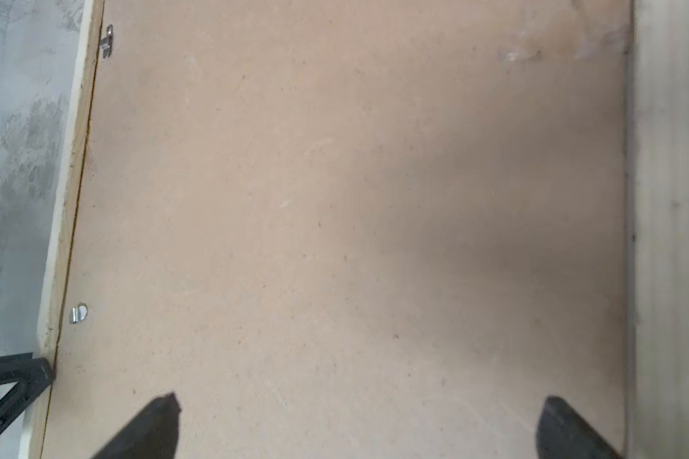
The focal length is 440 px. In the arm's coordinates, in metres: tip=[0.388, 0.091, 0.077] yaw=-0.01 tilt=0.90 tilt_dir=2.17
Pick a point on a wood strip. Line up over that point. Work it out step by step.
Wood strip: pixel (673, 452)
Going straight down, the gripper lands at: (456, 382)
Gap right in the image ≈ 0.056 m
Gap up in the image ≈ -0.010 m
Image right, in the arm's axes = (cos(yaw), sin(yaw)) = (cos(-0.01), sin(-0.01)) = (1.000, -0.010)
Image up, in the arm's axes = (-sin(yaw), cos(yaw)) = (0.010, 1.000)
Move = gap right × image right + gap up × image up = 0.056 × (1.000, -0.010) + (-0.010) × (0.010, 1.000) = (0.056, -0.011) m
New position = tip + move = (0.388, 0.091) + (0.056, -0.011) = (0.444, 0.080) m
Distance to move = √(0.056² + (-0.011)²) = 0.057 m
Lined up before the move (within 0.02 m)? 0.057 ≥ 0.02, so no
